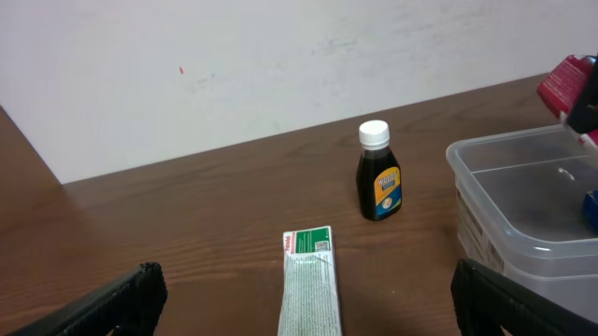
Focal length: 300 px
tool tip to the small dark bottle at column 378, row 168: 9 inches
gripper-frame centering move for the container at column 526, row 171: right 8 inches and down 2 inches
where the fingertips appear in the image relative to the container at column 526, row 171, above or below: below
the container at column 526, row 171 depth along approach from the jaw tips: 7 inches
